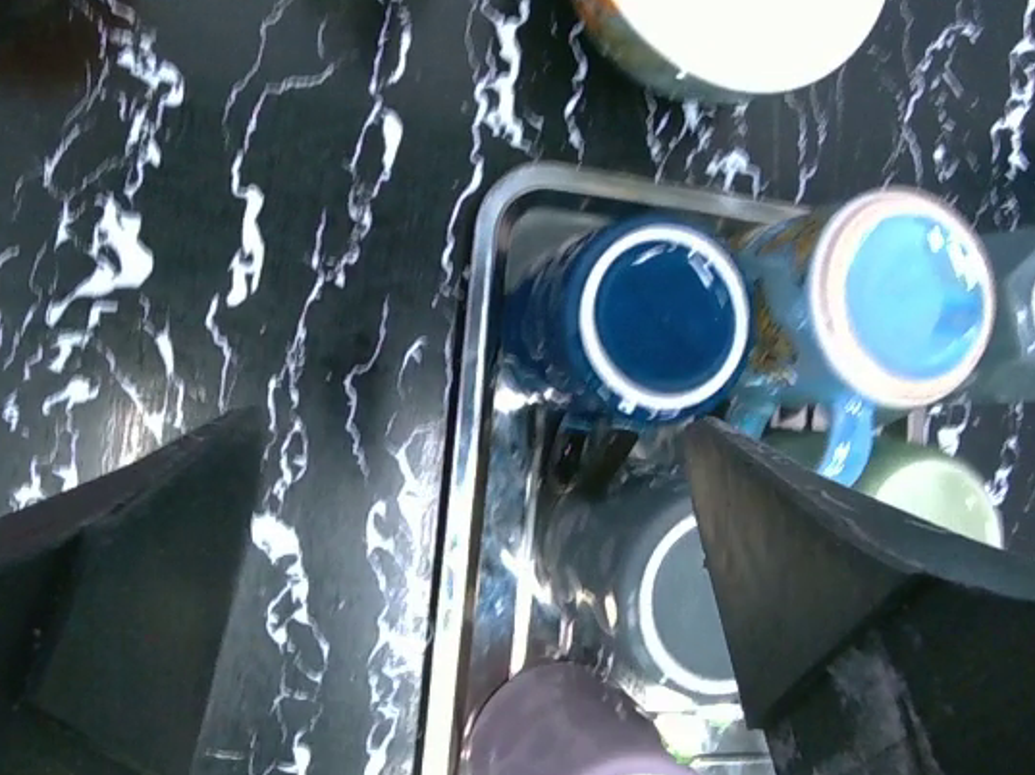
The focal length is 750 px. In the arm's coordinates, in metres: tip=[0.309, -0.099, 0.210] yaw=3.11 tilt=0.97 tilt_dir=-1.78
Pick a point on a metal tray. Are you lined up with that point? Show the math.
Metal tray: pixel (498, 623)
Going straight down, the gripper lands at: (371, 409)
Offset right in the image ≈ 0.061 m
Offset up in the image ≈ -0.100 m
Image right, in the arm's axes = (cos(yaw), sin(yaw)) = (cos(3.11), sin(3.11)) = (-1.000, 0.032)
Image up, in the arm's axes = (-sin(yaw), cos(yaw)) = (-0.032, -1.000)
Move = offset right * image right + offset up * image up = 0.061 * (-1.000, 0.032) + (-0.100) * (-0.032, -1.000) = (-0.058, 0.102) m
New position = tip + move = (0.309, -0.099) + (-0.058, 0.102) = (0.251, 0.003) m
Length of the move = sqrt((-0.058)^2 + 0.102^2) = 0.117 m
Lined up (within 0.02 m)? 0.117 >= 0.02, so no
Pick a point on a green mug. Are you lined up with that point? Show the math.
Green mug: pixel (922, 481)
Going straight down, the gripper lands at: (371, 409)
Offset right in the image ≈ 0.217 m
Offset up in the image ≈ -0.027 m
Image right, in the arm's axes = (cos(yaw), sin(yaw)) = (cos(3.11), sin(3.11)) = (-1.000, 0.032)
Image up, in the arm's axes = (-sin(yaw), cos(yaw)) = (-0.032, -1.000)
Move = offset right * image right + offset up * image up = 0.217 * (-1.000, 0.032) + (-0.027) * (-0.032, -1.000) = (-0.216, 0.034) m
New position = tip + move = (0.309, -0.099) + (-0.216, 0.034) = (0.093, -0.065) m
Length of the move = sqrt((-0.216)^2 + 0.034^2) = 0.219 m
Lined up (within 0.02 m)? 0.219 >= 0.02, so no
